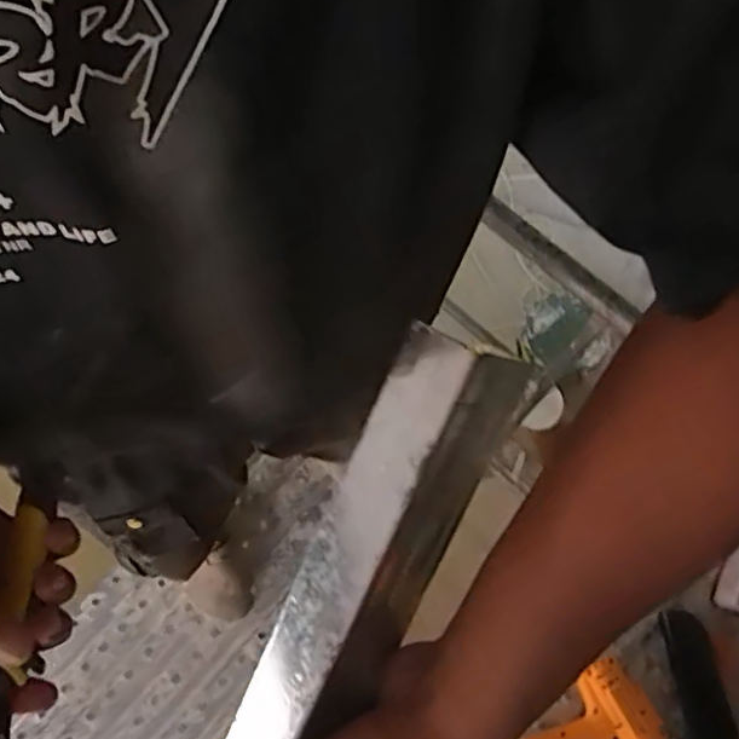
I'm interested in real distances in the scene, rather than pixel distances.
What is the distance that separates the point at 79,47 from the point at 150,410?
0.230 metres

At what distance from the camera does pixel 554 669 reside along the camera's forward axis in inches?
10.28

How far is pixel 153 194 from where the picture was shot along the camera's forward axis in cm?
25.0

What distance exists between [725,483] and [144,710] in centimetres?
128.4

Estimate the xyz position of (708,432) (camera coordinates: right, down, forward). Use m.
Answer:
(0.112, 0.021, 0.234)

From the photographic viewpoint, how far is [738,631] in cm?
92.3

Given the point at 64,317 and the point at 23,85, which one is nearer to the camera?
the point at 23,85

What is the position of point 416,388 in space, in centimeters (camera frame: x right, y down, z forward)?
(1.8, 0.8, 27.6)

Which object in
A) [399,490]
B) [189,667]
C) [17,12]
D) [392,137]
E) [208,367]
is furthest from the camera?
[189,667]

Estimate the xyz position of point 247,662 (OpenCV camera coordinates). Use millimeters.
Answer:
(-227, 544, 1305)

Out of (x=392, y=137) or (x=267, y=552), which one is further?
(x=267, y=552)

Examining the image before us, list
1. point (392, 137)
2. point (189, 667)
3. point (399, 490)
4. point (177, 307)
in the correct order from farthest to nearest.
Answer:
point (189, 667), point (177, 307), point (399, 490), point (392, 137)

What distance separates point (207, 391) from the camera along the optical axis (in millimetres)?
392

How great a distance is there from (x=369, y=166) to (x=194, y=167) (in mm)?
59

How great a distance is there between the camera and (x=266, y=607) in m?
1.306

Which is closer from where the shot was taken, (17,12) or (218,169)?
(17,12)

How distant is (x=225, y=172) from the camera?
0.252 metres

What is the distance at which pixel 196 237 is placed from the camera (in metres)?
0.279

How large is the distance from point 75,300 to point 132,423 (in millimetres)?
123

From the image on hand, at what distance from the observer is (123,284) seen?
11.29 inches

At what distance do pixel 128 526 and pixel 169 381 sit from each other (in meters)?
0.380

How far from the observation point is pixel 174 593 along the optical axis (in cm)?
132.4

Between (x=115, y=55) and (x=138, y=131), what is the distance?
1.09 inches
